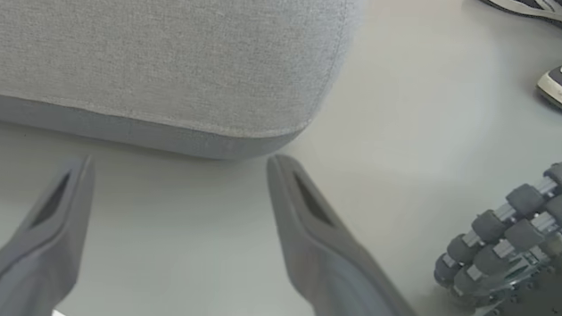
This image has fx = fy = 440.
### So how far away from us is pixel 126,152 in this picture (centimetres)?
Approximately 52.2 cm.

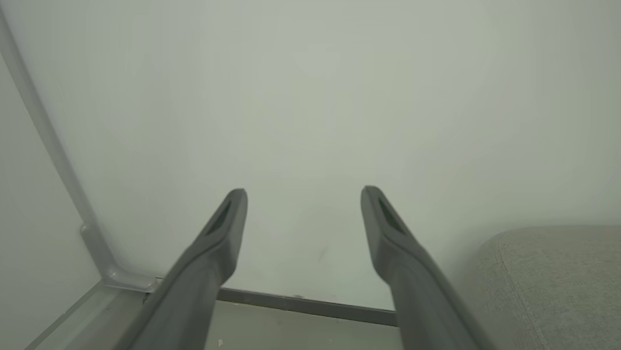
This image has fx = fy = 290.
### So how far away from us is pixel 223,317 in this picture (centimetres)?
Approximately 68.8 cm.

